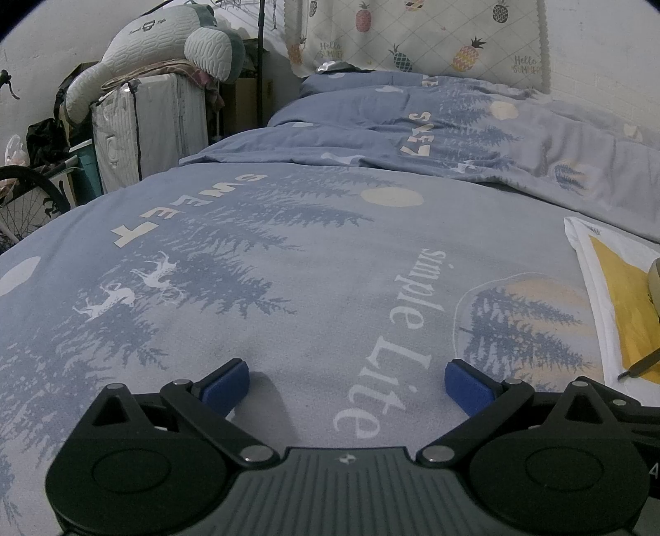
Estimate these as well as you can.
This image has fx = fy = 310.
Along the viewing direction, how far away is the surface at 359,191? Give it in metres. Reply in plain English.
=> Roughly 0.39 m.
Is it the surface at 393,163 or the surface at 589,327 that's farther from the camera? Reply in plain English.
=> The surface at 393,163 is further away.
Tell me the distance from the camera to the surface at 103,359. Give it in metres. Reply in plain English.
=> 0.14 m or so.
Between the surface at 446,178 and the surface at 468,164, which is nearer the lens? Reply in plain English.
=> It's the surface at 446,178.
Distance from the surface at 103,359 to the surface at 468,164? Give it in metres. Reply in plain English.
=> roughly 0.65 m
